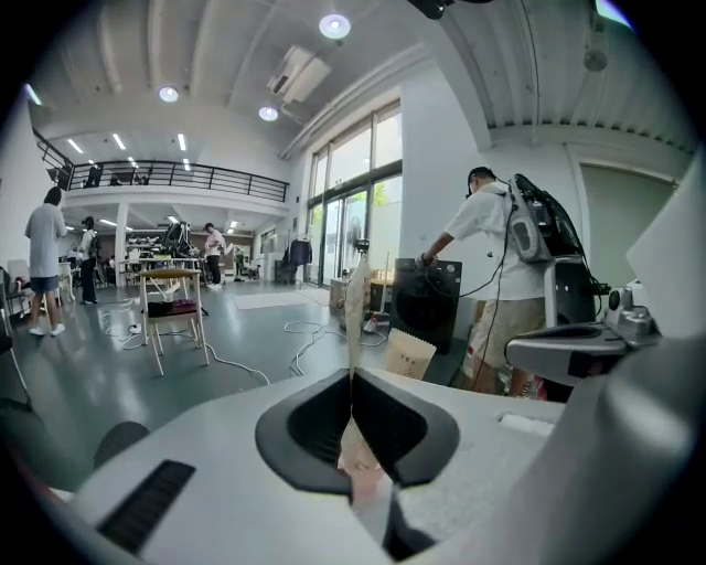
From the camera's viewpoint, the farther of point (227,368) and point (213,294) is point (213,294).
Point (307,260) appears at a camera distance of 440 cm.
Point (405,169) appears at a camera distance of 221 cm.
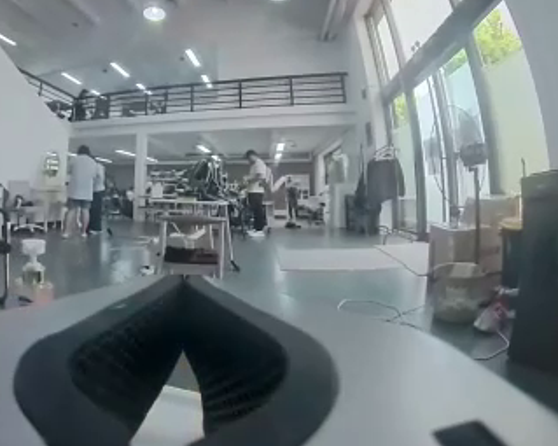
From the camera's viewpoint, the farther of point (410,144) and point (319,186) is point (319,186).
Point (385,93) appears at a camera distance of 454 cm.
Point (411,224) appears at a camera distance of 460 cm.
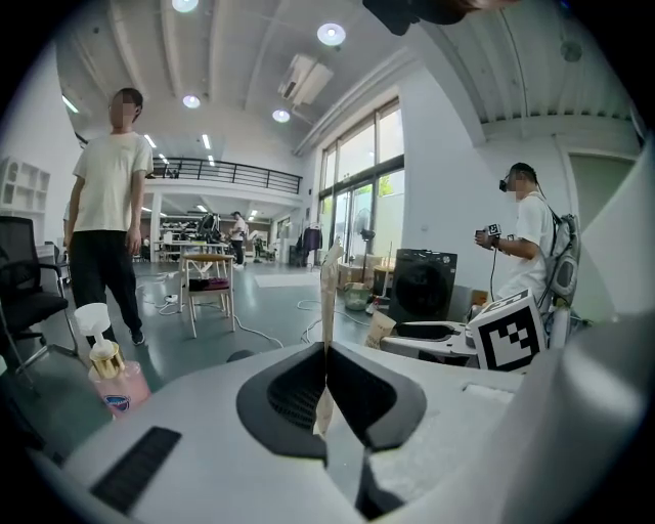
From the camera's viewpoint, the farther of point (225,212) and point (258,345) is point (225,212).
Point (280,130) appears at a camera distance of 474 cm.
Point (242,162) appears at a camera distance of 451 cm.
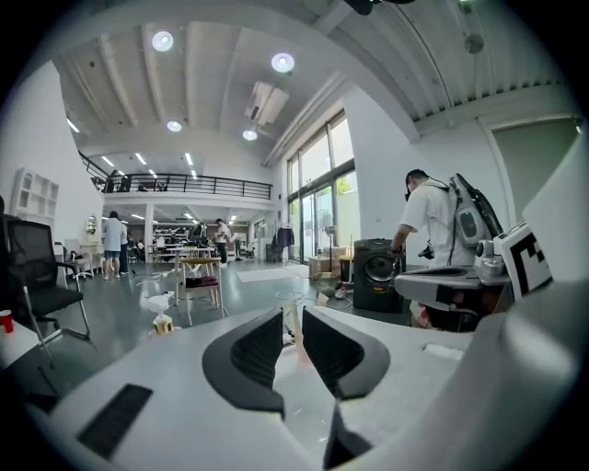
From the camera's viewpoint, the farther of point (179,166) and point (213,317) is point (179,166).
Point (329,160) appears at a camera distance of 340 cm.
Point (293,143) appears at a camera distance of 449 cm.
